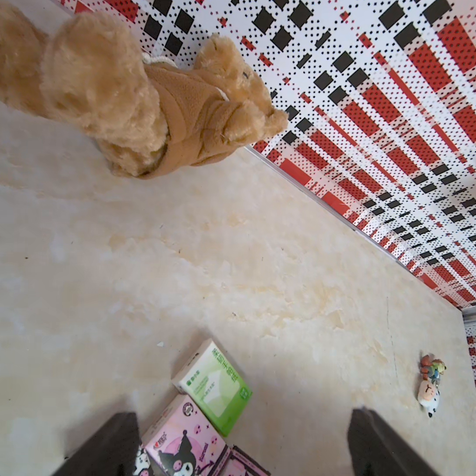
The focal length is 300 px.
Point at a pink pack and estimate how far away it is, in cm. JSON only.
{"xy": [187, 449], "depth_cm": 26.6}
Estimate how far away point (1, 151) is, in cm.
27.5
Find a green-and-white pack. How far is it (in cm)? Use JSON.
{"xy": [207, 378], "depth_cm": 29.7}
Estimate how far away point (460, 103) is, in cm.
41.5
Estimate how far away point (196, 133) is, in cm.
30.4
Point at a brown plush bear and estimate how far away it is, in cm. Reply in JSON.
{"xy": [164, 118], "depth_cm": 26.9}
